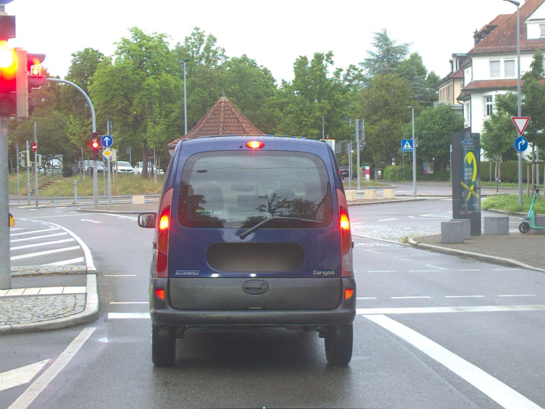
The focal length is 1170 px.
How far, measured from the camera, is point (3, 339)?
36.5ft

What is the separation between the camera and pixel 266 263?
28.8 ft

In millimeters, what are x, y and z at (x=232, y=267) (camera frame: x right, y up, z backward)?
(-301, -467, -8778)

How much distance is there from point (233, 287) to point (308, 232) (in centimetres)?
72

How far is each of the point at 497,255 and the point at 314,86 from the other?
58.9 m

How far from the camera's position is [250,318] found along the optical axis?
28.5 feet

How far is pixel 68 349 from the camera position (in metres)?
10.3

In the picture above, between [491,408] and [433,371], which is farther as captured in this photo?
[433,371]

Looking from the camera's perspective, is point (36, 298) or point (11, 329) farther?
point (36, 298)

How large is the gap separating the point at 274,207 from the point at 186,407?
1744 mm

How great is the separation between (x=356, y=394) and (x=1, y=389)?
2.60m

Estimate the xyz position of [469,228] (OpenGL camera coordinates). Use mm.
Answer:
(4180, -508, -24767)

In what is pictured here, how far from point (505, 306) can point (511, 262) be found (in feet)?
21.0

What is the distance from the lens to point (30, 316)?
12078mm

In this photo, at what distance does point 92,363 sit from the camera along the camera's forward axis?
31.4 ft

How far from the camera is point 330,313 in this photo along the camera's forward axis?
8.81 metres

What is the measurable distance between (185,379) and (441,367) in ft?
6.94

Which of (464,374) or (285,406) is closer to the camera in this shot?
(285,406)

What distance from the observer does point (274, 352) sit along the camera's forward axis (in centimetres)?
892

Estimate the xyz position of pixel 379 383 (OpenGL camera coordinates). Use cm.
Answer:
(80, -133, -876)

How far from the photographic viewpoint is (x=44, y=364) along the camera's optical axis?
9.55 metres

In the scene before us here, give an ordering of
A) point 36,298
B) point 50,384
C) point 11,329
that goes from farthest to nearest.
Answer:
point 36,298
point 11,329
point 50,384

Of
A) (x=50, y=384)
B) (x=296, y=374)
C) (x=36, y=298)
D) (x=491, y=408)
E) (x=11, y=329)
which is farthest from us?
(x=36, y=298)
